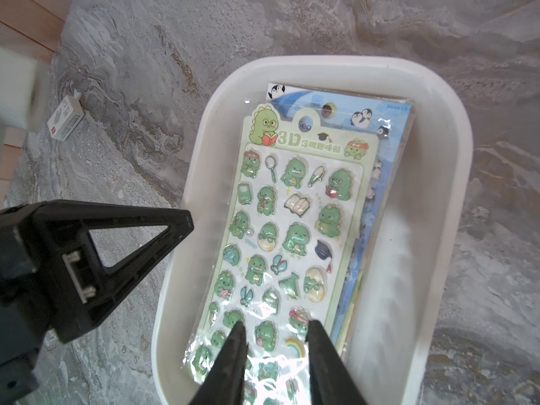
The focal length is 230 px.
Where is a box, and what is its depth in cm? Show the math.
Location: (69, 113)
Edges: (52, 137), (78, 100)
Apparent size = sqrt((78 - 52)**2 + (137 - 100)**2) = 45 px
Physical size ~ 6.4 cm
Distance = focal length * physical size / apparent size = 230 * 6.4 / 45 = 32.7 cm
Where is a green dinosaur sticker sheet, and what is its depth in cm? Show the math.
Location: (304, 166)
Edges: (221, 245), (344, 276)
Apparent size = sqrt((344 - 221)**2 + (276 - 245)**2) = 127 px
Physical size ~ 9.2 cm
Distance = focal length * physical size / apparent size = 230 * 9.2 / 127 = 16.7 cm
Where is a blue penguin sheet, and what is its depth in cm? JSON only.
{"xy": [385, 117], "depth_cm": 13.9}
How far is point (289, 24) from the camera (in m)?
0.226
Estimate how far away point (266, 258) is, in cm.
16.5
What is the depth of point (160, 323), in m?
0.170
